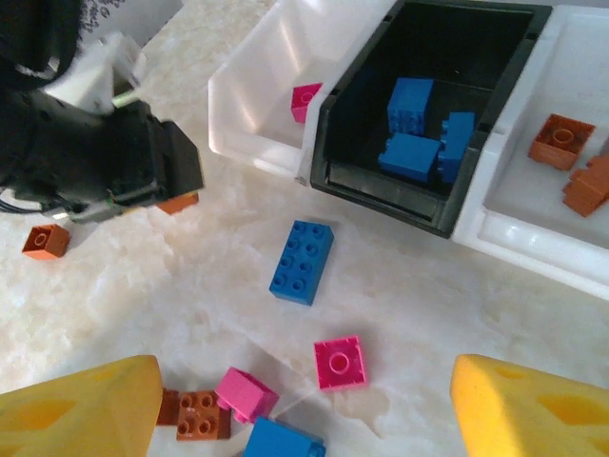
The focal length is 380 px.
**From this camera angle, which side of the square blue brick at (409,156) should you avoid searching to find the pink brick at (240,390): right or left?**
right

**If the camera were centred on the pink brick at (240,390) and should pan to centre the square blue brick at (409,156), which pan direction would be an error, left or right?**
left

